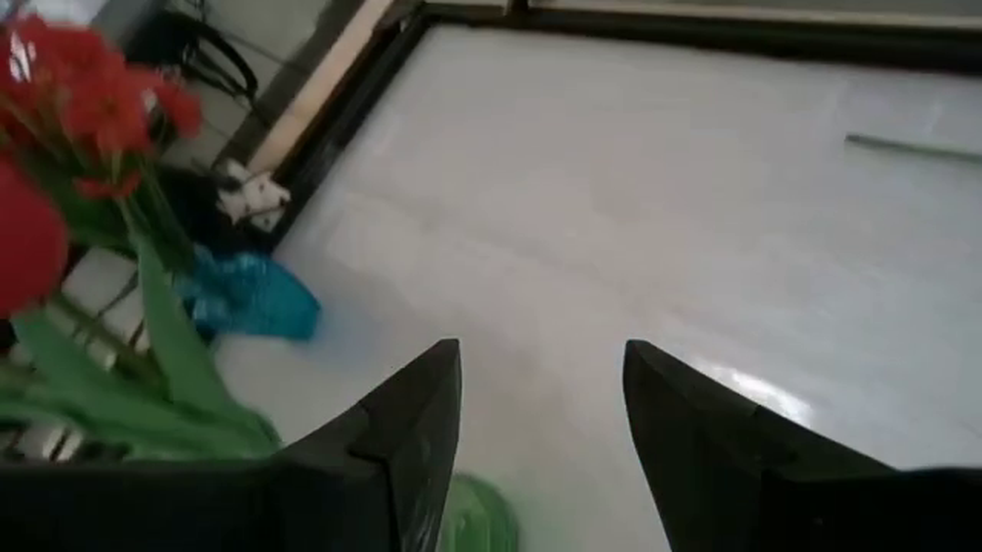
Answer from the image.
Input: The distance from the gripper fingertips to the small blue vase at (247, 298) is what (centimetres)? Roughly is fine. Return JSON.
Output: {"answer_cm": 41}
